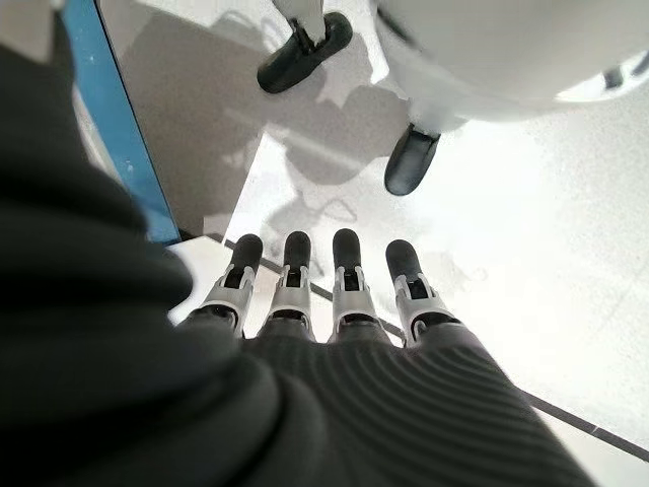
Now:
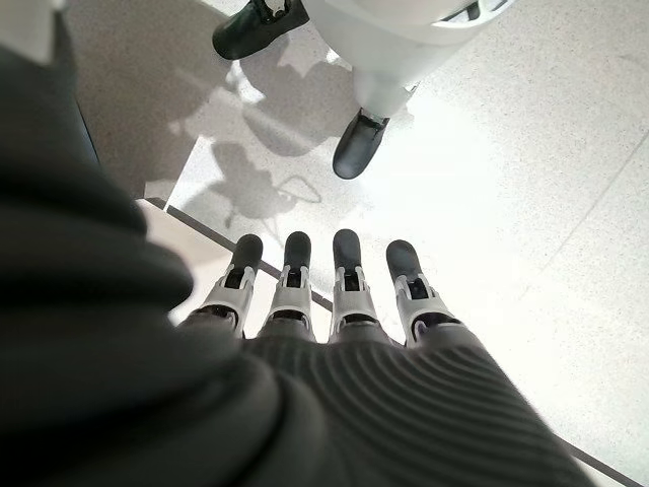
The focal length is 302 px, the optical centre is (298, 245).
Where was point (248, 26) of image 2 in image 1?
[291, 59]
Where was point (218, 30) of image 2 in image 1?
[262, 67]
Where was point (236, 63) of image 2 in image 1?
[281, 95]
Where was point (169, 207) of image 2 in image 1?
[227, 241]
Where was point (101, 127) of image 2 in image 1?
[161, 171]
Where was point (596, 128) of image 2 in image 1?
out of view
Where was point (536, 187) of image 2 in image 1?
[621, 184]
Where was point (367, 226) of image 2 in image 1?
[428, 242]
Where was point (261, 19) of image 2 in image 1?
[302, 51]
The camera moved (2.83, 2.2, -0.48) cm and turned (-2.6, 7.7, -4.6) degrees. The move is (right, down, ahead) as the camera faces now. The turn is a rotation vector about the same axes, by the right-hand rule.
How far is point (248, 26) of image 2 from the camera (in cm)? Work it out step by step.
Same point in image 1: (291, 59)
Lens distortion: small
Corrected for the turn = (291, 59) rotated by (2.6, -7.7, 4.6) degrees = (265, 36)
Disparity in x = 265 - 248 = 17 px
Pixels from centre = 265 - 298 = -33 px
Depth = (focal length * move right - pixels from centre * move ahead) / disparity = (302 * 2.83 - (-33) * (-0.48)) / 17 = (854.66 - 15.84) / 17 = 838.82 / 17 = 49.3 cm
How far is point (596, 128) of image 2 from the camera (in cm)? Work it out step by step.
Same point in image 1: out of view, so can't triangulate
Depth by eye: about 50.3 cm
